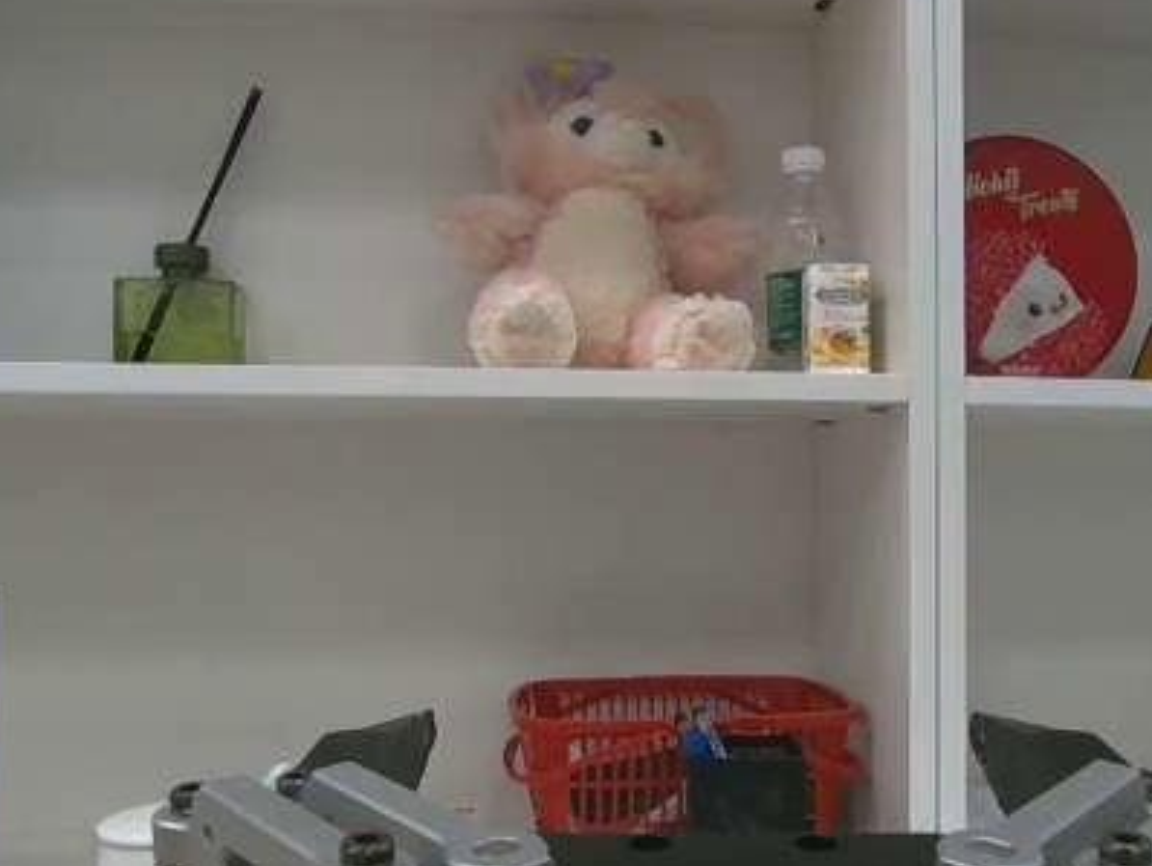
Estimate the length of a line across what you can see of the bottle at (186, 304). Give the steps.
Actual span ≈ 9.6 cm
Opposite edges: (114, 304), (244, 304)
Span in the image = 244 − 114 = 130 px
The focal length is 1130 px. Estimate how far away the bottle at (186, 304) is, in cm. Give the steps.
Depth = focal length × actual span ÷ span in the image = 1130 × 9.6 ÷ 130 = 83.4 cm
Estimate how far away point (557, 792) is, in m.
0.747
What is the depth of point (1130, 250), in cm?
90.6
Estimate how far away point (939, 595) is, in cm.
71.3
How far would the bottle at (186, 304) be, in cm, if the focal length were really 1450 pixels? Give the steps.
Depth = focal length × actual span ÷ span in the image = 1450 × 9.6 ÷ 130 = 107.1 cm
